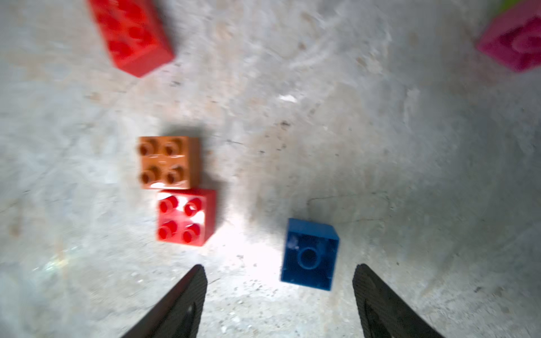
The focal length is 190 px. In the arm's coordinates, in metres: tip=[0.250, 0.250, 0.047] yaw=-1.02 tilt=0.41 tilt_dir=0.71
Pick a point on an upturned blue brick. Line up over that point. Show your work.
Upturned blue brick: pixel (310, 254)
Spot straight below the gripper: (280, 238)
Gap right in the image ≈ 0.019 m
Gap up in the image ≈ -0.001 m
Image right, in the arm's axes = (cos(yaw), sin(yaw)) = (cos(-1.02), sin(-1.02)) = (0.523, -0.852)
Image up, in the arm's axes = (-sin(yaw), cos(yaw)) = (0.852, 0.523)
Move = gap right × image right + gap up × image up = 0.019 × (0.523, -0.852) + (-0.001) × (0.852, 0.523) = (0.009, -0.017) m
Goal = tip + move = (0.250, 0.250) + (0.009, -0.017) = (0.259, 0.233) m
Length of the move = √(0.009² + (-0.017)²) = 0.019 m
Lined up to begin with (within 0.02 m)? 0.019 < 0.02, so yes
